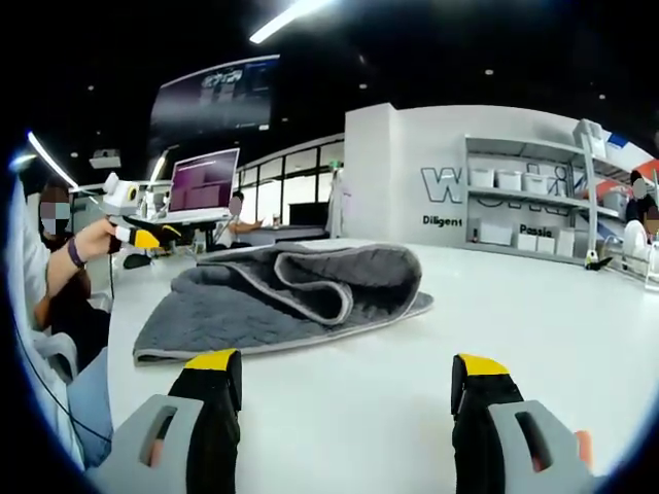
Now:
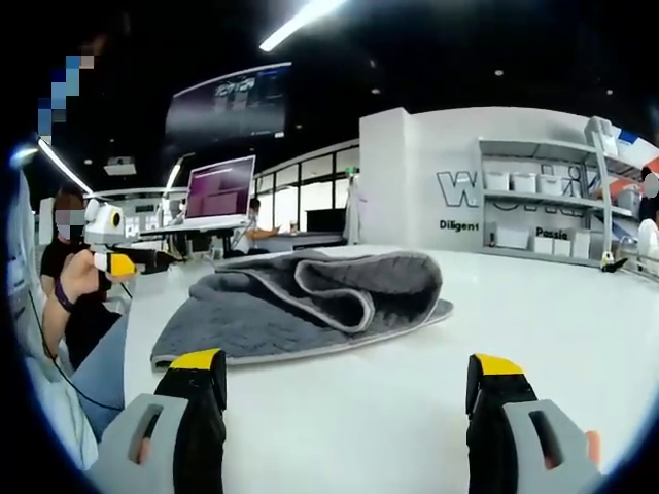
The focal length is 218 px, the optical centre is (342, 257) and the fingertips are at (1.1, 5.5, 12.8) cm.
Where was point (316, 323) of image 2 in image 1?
[295, 315]
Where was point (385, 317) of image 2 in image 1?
[364, 309]
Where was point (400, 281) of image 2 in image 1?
[379, 274]
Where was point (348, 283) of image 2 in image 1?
[327, 275]
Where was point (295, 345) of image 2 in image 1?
[274, 337]
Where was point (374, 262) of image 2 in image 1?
[353, 255]
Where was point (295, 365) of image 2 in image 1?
[273, 358]
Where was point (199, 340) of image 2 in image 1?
[181, 334]
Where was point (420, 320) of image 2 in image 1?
[399, 313]
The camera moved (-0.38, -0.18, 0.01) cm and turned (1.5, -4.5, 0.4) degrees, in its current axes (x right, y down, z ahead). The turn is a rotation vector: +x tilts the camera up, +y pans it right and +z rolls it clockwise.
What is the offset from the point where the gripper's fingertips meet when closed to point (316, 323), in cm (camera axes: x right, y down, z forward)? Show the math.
Same point in image 1: (295, 315)
Lens distortion: small
Without the rotation = (295, 315) rotated by (-1.5, 4.5, -0.4) degrees = (313, 321)
Parallax in x = 313 - 316 = -3 px, too small to triangulate
Depth ~ 21.5 cm
Right of the camera ~ -2.6 cm
Down from the camera ~ 6.8 cm
Offset = (right, down, depth) - fingertips = (-2.6, 6.8, 21.5) - (1.1, 5.5, 12.8) = (-3.7, 1.3, 8.7) cm
Between the fingers? no
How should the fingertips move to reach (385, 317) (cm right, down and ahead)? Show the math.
Same point in image 1: (364, 309)
Lens distortion: small
Without the rotation = (364, 309) rotated by (-1.5, 4.5, -0.4) degrees = (382, 315)
Parallax in x = 382 - 385 = -3 px, too small to triangulate
Depth ~ 22.6 cm
Right of the camera ~ 4.7 cm
Down from the camera ~ 6.5 cm
Offset = (right, down, depth) - fingertips = (4.7, 6.5, 22.6) - (1.1, 5.5, 12.8) = (3.6, 1.0, 9.8) cm
Between the fingers? no
